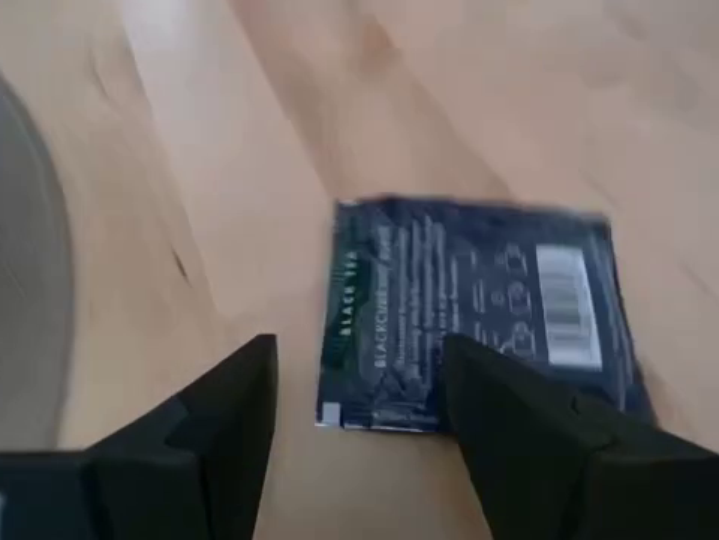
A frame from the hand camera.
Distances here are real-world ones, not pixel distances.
Straight-line distance, pixel (161, 162) to pixel (680, 137): 6.6 inches.
Pixel (559, 303) and pixel (610, 102) differ in depth, and the closer of them is pixel (559, 303).
Pixel (578, 224) has a depth from the camera of 5.4 inches.
From the viewpoint of this photo, pixel (161, 162) is 5.7 inches away.
From the lens, pixel (165, 276) is about 4.8 inches away.
The distance between the lens and pixel (502, 80) is 7.0 inches.
The depth of pixel (680, 137) is 6.6 inches.
The straight-line distance between pixel (610, 102) and pixel (165, 276) is 6.2 inches.
